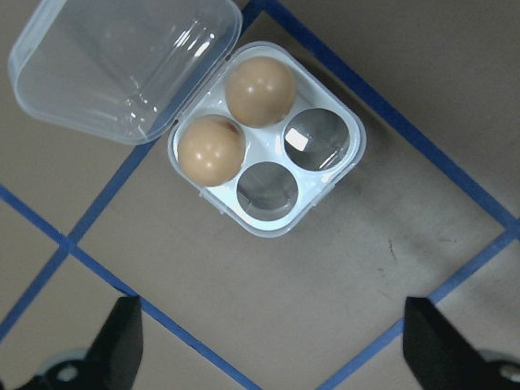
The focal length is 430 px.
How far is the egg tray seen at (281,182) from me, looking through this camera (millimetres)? Approximately 301 millimetres.
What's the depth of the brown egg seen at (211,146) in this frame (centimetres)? That's 24.7 centimetres.
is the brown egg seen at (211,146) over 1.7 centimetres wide yes
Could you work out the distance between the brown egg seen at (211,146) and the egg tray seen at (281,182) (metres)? Straight line: 0.075 metres.
